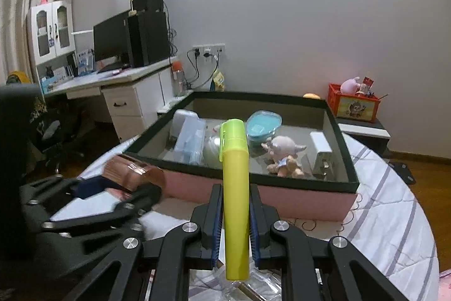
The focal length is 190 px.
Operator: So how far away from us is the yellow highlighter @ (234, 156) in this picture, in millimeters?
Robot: 110 mm.
